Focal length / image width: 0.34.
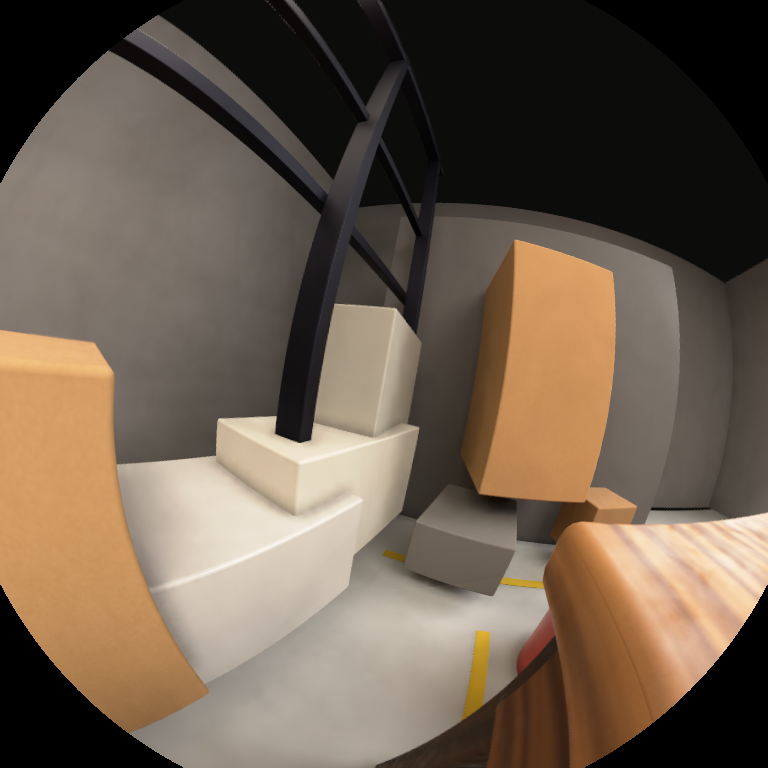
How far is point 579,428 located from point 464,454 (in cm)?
58.0

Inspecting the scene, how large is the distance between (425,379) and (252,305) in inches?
52.02

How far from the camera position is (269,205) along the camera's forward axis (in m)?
1.513

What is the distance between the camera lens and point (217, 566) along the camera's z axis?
0.810 ft

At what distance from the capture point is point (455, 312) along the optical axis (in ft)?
4.419

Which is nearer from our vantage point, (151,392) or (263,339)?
(151,392)

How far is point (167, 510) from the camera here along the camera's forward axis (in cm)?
31.1

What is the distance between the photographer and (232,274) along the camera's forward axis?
142.7 centimetres

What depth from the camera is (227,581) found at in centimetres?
25.4

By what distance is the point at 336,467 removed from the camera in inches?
21.62

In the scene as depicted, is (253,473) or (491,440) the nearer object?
(253,473)

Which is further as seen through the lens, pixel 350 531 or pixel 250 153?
pixel 250 153

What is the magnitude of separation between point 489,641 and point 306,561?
69.3 cm

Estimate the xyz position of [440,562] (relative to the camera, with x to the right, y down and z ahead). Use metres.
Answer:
(0.190, 0.601, 0.722)

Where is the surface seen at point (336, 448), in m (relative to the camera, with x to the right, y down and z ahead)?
(-0.107, 0.145, 0.569)

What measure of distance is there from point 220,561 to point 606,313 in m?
1.244

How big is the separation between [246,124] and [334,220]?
32.6cm

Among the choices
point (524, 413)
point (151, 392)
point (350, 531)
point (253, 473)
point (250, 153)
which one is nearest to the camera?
point (253, 473)

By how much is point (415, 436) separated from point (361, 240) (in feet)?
2.511

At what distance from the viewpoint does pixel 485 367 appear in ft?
3.528

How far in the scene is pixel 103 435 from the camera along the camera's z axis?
0.335 feet

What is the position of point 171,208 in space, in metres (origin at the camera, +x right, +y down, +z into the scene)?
(-1.170, -0.966, 0.858)

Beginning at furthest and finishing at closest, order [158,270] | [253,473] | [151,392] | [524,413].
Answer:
1. [151,392]
2. [158,270]
3. [524,413]
4. [253,473]
